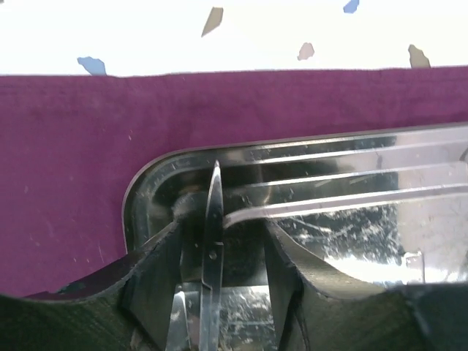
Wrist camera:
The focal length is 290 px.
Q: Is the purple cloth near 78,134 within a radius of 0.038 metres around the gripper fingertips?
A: nope
